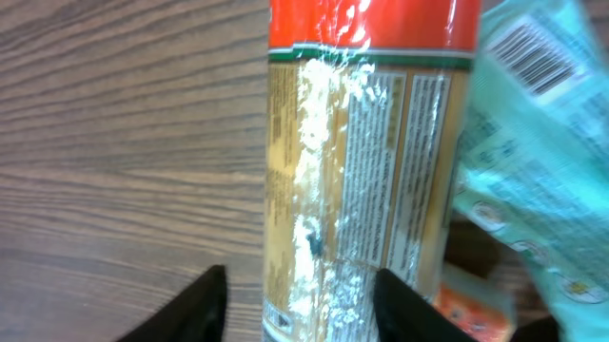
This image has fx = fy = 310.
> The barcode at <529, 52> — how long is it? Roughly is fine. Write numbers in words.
One inch
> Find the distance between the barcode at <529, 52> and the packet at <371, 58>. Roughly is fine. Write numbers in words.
Two inches
